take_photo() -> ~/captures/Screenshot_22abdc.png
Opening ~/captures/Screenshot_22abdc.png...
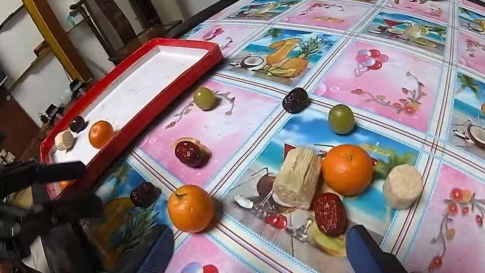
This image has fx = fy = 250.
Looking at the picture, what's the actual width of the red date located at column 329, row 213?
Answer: approximately 21 mm
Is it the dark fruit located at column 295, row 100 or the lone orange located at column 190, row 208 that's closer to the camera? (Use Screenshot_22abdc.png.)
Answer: the lone orange
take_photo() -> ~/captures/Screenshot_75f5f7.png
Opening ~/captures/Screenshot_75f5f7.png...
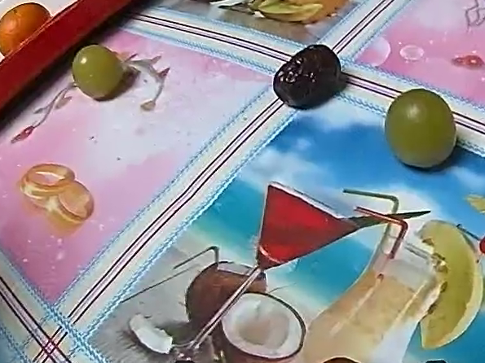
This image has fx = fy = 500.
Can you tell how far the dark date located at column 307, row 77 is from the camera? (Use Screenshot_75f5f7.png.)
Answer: approximately 180 mm
